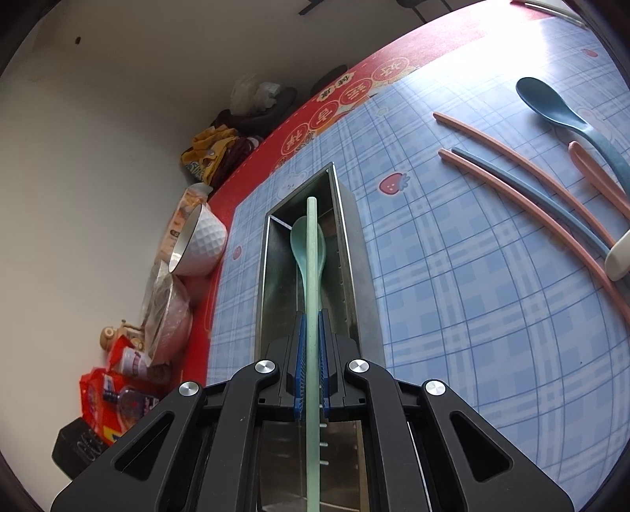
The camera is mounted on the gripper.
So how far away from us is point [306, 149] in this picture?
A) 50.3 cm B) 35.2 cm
B) 35.2 cm
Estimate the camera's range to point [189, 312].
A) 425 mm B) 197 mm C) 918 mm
A) 425 mm
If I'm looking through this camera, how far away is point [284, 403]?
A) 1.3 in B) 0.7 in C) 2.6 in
C) 2.6 in
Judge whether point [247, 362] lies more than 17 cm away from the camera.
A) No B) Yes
B) Yes
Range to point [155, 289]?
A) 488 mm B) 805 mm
A) 488 mm
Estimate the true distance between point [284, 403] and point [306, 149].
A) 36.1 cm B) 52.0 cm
A) 36.1 cm
